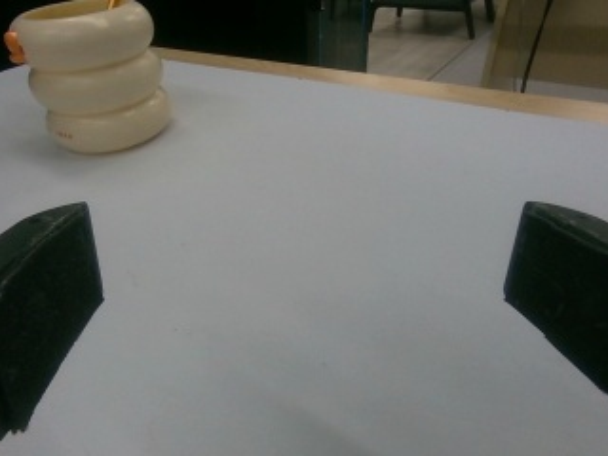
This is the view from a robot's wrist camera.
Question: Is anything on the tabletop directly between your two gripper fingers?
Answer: No, the tabletop directly between your fingers is empty.

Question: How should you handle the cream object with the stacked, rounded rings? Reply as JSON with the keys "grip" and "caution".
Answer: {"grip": "close gently around its sides", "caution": "keep it upright so nothing inside spills or falls out"}

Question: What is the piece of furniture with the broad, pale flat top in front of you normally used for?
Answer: It's a table, normally used for putting things on while working or eating.

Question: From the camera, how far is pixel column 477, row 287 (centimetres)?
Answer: 19.4cm

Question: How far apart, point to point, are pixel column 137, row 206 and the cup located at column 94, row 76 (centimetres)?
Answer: 10.4cm

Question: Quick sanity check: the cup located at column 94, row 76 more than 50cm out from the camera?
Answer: no

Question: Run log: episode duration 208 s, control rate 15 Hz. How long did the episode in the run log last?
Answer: The episode lasted 208 s.

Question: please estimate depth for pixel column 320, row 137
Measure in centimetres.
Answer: 32.7cm

